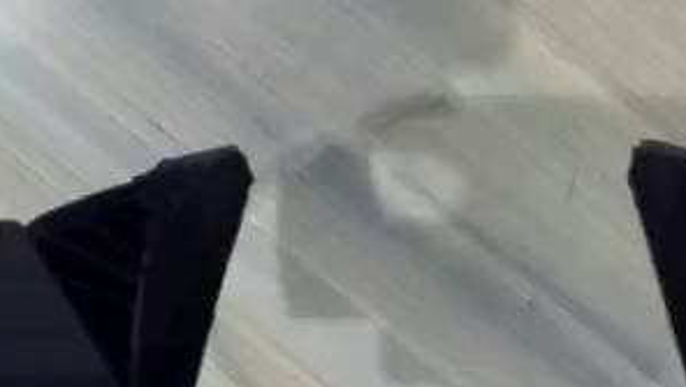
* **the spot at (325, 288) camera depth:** 0.383 m
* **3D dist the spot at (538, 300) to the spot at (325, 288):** 0.095 m
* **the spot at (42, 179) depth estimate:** 0.386 m
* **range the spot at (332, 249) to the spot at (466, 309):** 0.065 m
